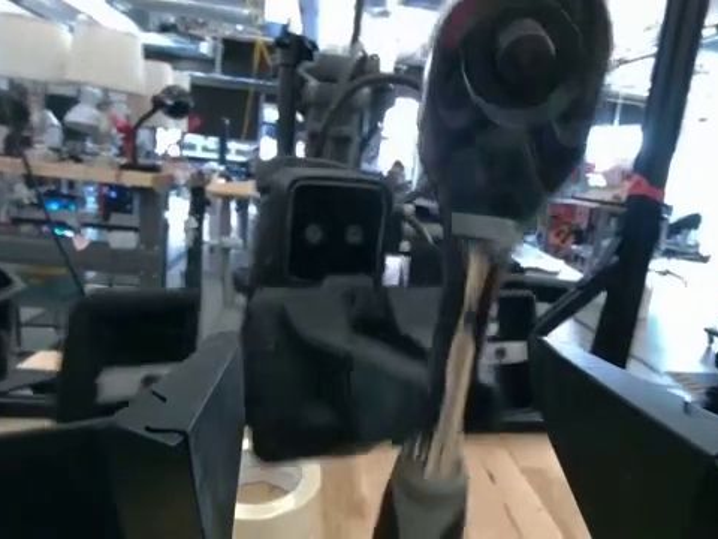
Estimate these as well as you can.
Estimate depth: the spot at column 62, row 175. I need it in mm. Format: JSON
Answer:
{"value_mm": 1848}
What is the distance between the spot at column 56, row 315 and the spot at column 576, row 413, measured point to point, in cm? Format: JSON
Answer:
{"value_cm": 282.4}
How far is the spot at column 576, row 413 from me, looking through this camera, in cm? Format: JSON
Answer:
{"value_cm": 8.4}
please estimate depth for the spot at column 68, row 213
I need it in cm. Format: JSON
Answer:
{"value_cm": 204.0}
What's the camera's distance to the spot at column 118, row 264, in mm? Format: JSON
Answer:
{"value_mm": 1979}
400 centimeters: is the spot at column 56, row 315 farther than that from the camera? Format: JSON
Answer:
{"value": false}
